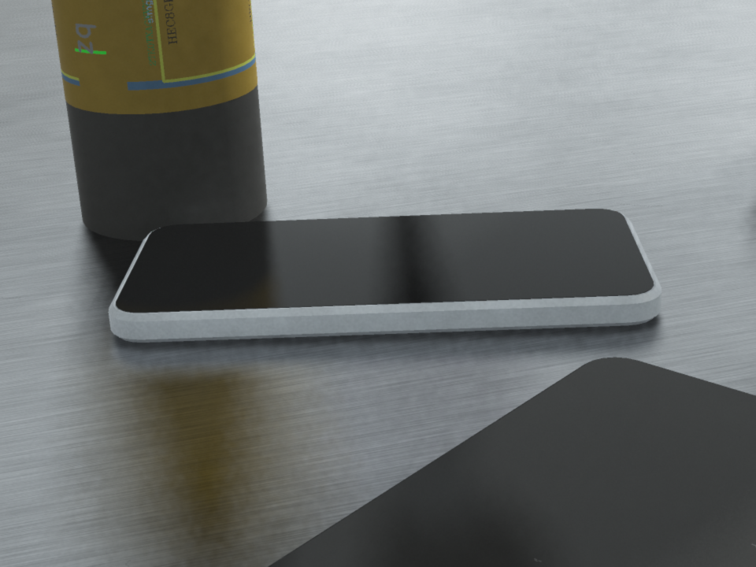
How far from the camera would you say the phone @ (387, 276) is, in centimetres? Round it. Maybe 35 cm.
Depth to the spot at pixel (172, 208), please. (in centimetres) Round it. 40 cm, roughly.
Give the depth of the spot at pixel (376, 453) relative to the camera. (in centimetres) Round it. It's 28 cm away.
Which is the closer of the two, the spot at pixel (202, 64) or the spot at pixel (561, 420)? It looks like the spot at pixel (561, 420) is nearer.
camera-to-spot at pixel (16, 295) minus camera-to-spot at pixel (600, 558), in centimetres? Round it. Something like 14 cm.
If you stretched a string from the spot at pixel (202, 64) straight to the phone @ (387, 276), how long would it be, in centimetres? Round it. About 9 cm.
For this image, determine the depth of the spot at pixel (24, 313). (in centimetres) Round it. Maybe 36 cm.
